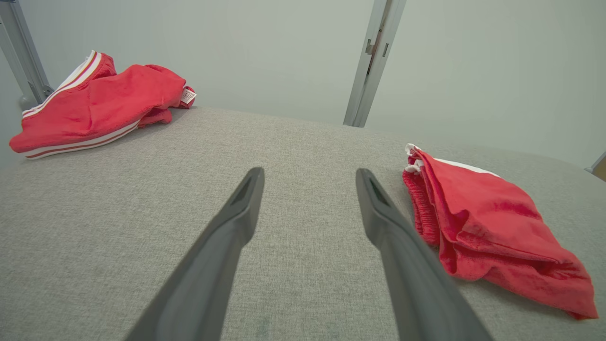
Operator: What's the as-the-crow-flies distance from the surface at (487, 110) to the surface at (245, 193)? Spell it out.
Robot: Ninety-three centimetres
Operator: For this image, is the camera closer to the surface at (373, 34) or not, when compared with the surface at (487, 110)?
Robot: Yes
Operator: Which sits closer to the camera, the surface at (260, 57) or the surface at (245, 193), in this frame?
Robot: The surface at (245, 193)
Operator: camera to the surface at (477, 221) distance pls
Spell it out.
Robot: Eighteen centimetres
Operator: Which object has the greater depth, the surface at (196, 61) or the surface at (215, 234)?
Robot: The surface at (196, 61)
